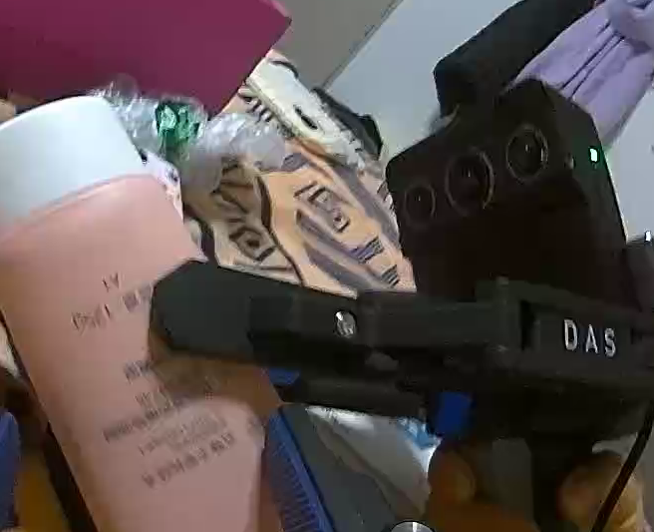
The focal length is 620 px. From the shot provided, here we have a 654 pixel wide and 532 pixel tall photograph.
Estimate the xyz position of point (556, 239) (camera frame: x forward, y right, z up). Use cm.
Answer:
(18.8, 7.5, 0.8)

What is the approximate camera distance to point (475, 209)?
0.208m

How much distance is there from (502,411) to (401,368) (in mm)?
45

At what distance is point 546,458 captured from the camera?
0.183 meters

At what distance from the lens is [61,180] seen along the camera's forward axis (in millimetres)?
115

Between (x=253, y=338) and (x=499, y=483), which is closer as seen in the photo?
(x=253, y=338)

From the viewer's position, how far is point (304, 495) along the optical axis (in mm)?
94

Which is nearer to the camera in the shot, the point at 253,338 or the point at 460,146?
the point at 253,338

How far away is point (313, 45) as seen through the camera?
2.163 meters

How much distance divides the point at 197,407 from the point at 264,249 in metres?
0.237

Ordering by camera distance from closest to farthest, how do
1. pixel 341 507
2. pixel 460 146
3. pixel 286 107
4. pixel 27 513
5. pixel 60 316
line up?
pixel 341 507 < pixel 60 316 < pixel 27 513 < pixel 460 146 < pixel 286 107

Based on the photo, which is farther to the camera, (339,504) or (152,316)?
(152,316)

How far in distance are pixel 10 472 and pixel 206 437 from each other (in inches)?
1.56

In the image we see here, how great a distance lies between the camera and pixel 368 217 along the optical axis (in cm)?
56.2

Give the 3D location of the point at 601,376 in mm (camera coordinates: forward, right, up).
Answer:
(139, 69, -26)

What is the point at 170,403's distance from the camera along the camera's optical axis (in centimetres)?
11.6

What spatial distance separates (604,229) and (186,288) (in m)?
0.133

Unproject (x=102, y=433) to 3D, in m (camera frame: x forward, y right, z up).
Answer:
(0.114, -0.044, -0.034)

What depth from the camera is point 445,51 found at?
1.868 meters

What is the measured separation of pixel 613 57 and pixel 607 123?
0.175 m

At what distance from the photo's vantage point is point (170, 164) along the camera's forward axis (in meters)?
0.283

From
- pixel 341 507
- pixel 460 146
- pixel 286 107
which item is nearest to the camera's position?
pixel 341 507

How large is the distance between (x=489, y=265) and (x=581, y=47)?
1.541m
